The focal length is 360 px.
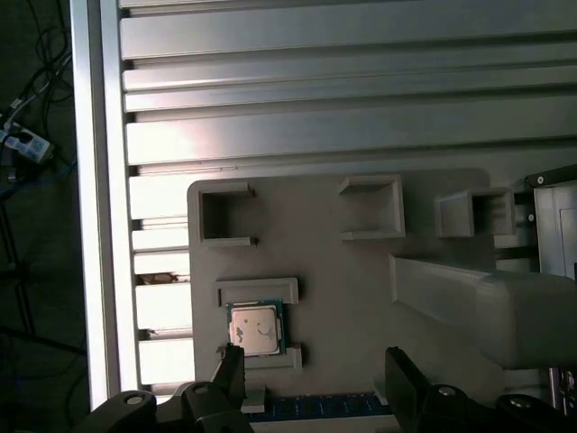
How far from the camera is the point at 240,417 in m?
0.09

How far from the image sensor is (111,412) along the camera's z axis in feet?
0.30

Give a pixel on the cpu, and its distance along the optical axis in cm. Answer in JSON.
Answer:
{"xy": [253, 327], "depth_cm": 23.7}

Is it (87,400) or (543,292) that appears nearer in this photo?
(543,292)

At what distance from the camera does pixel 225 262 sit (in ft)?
0.83

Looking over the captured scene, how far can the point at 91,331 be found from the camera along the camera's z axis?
25.5cm

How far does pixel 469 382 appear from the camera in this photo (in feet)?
0.83

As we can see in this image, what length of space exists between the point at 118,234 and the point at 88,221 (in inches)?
0.93

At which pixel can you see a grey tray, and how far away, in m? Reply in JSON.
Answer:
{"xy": [342, 298], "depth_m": 0.253}

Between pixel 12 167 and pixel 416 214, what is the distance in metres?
1.22

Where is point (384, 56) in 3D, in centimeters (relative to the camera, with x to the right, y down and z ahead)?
(7.2, -12.4, 26.6)

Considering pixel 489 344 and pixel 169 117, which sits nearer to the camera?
pixel 489 344

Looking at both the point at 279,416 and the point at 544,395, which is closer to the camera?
the point at 279,416

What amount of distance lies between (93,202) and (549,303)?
272 mm

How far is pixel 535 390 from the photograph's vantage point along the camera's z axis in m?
0.26

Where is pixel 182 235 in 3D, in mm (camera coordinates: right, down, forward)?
(-77, 11, 260)

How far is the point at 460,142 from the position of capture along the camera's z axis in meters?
0.26

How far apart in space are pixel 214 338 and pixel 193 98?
0.17 m

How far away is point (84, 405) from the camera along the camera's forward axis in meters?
1.08
